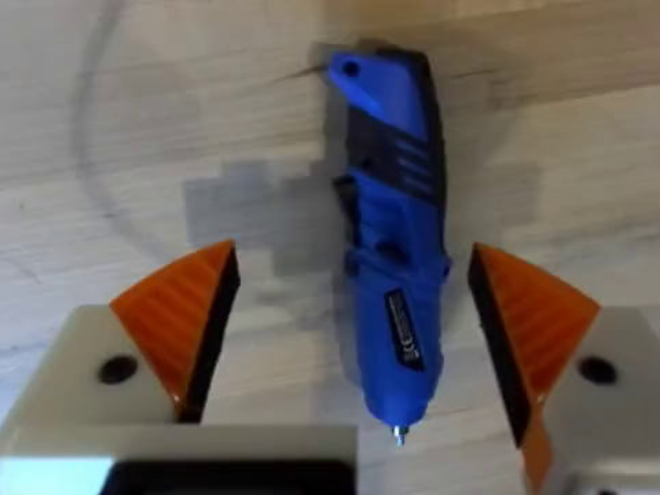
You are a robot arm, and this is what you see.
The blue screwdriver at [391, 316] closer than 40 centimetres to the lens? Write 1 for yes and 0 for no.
1
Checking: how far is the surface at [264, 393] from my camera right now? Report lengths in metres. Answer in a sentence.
From the viewpoint of this photo, the surface at [264, 393] is 0.307 metres away.
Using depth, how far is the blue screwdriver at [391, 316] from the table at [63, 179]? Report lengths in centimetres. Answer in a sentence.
A straight line from the blue screwdriver at [391, 316] to the table at [63, 179] would be 16.9 centimetres long.
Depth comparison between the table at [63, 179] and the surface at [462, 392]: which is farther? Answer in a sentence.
Between the table at [63, 179] and the surface at [462, 392], the one lying at greater depth is the surface at [462, 392].
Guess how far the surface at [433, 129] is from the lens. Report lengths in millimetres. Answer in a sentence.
In camera coordinates, the surface at [433, 129] has a depth of 220 millimetres.
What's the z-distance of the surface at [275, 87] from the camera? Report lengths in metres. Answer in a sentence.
Looking through the camera, the surface at [275, 87] is about 0.236 metres away.
